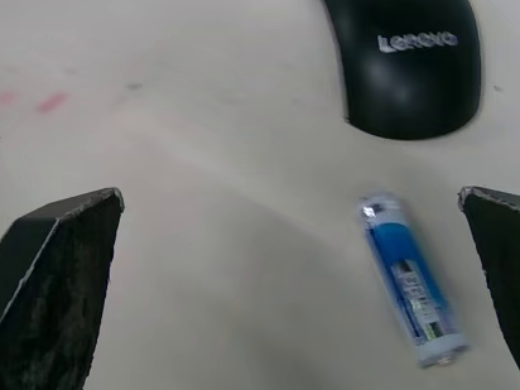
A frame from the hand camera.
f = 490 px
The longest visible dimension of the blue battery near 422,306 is 5.3 centimeters.
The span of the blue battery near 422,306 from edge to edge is 1.3 centimeters.
